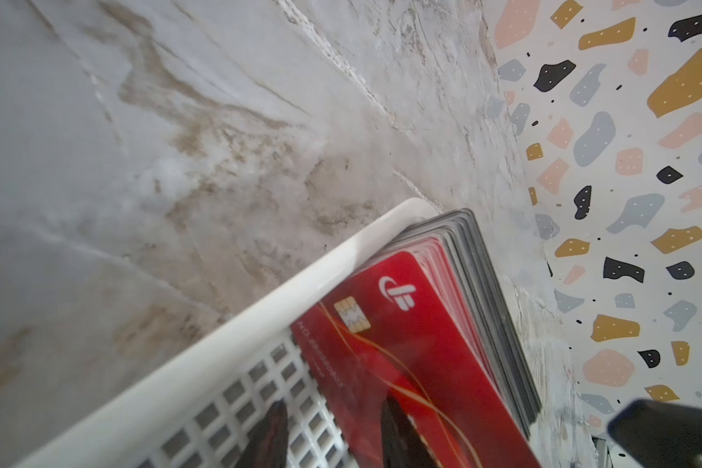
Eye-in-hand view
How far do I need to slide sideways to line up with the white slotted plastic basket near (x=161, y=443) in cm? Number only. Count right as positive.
-4.5
